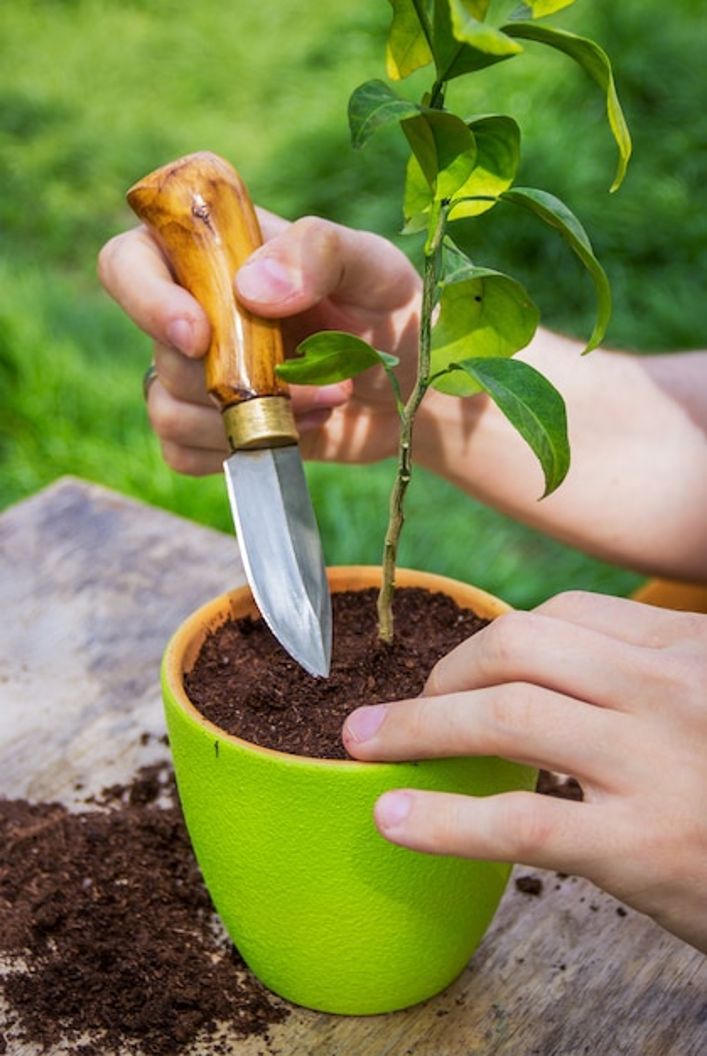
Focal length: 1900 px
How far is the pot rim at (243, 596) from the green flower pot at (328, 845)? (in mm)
121
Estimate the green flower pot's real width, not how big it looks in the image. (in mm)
146
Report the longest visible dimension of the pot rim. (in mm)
124
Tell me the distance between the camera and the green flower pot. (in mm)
606
